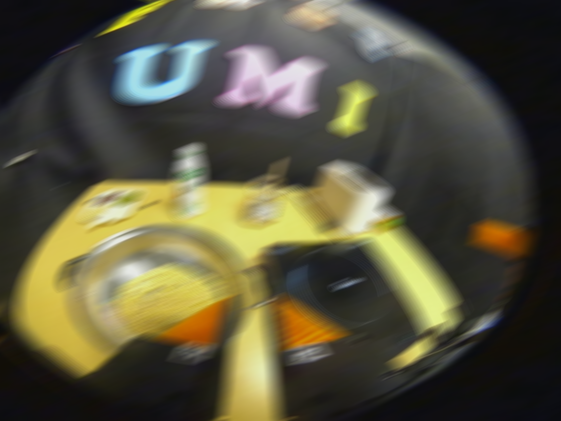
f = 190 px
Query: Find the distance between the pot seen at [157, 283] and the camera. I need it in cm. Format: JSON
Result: {"estimate_cm": 24.8}
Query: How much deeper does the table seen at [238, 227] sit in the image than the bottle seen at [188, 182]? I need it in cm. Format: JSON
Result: {"estimate_cm": 7.1}
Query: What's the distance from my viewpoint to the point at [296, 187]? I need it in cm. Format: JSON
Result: {"estimate_cm": 85.5}
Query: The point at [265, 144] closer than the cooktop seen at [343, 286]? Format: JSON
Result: {"estimate": false}
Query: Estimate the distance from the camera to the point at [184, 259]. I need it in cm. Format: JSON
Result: {"estimate_cm": 30.2}
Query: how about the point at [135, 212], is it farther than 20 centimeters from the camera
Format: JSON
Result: {"estimate": true}
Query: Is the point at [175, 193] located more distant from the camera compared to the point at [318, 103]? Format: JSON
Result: {"estimate": false}
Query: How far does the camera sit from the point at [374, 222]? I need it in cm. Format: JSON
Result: {"estimate_cm": 58.5}
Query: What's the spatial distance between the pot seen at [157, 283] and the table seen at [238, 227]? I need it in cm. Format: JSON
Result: {"estimate_cm": 25.5}
